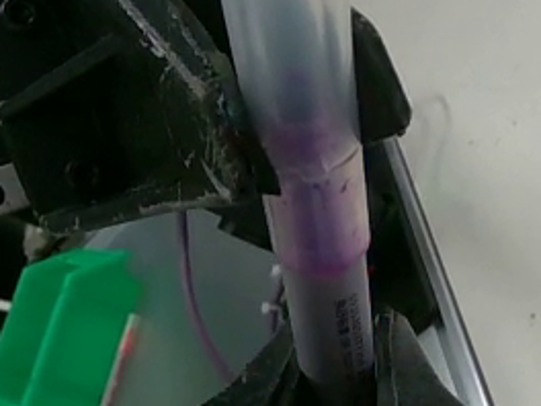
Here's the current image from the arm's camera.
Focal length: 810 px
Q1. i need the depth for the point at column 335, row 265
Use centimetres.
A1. 10.0 cm

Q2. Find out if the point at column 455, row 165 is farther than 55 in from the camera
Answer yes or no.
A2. No

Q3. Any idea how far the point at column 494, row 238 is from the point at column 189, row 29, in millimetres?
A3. 444 mm

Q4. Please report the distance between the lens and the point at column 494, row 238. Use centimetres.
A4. 50.9 cm

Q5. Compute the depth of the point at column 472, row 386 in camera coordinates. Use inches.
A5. 18.7 in

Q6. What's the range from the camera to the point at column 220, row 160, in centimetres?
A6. 8.8 cm

